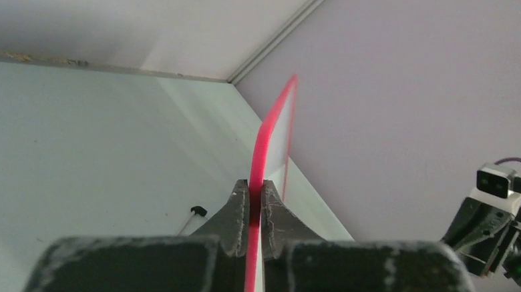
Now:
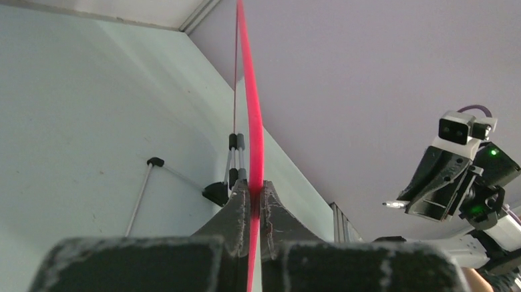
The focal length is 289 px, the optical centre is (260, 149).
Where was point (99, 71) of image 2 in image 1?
[162, 122]
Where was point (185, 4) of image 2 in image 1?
[234, 60]
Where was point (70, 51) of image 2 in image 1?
[141, 106]
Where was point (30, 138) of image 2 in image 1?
[109, 183]
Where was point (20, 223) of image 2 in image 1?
hidden
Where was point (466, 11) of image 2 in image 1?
[507, 70]
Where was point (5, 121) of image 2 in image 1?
[93, 167]
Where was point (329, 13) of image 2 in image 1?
[367, 69]
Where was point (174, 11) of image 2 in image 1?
[224, 66]
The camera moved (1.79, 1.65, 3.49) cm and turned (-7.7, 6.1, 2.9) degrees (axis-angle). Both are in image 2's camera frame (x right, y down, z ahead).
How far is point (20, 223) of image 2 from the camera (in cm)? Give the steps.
Match in image 1: hidden, so can't triangulate
Estimated depth: about 23.3 cm
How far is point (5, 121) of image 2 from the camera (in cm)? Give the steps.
Match in image 1: (93, 167)
Lens distortion: small
With the camera's turn undone = (93, 167) rotated by (7.7, -6.1, -2.9) degrees = (50, 138)
Parallax in x = 50 - 5 = 45 px
Pixels from centre = 50 - 260 = -210 px
Depth = (focal length * move right - pixels from centre * move ahead) / parallax = (289 * 1.79 - (-210) * 3.49) / 45 = (517.31 - (-732.9)) / 45 = 1250.21 / 45 = 27.8 cm
